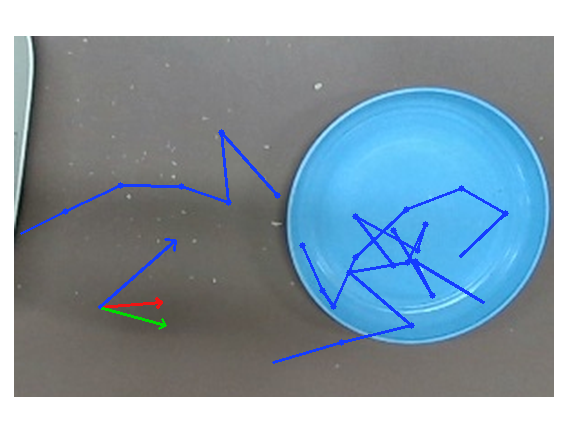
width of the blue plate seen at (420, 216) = 7.9 in
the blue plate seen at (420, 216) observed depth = 21.6 in
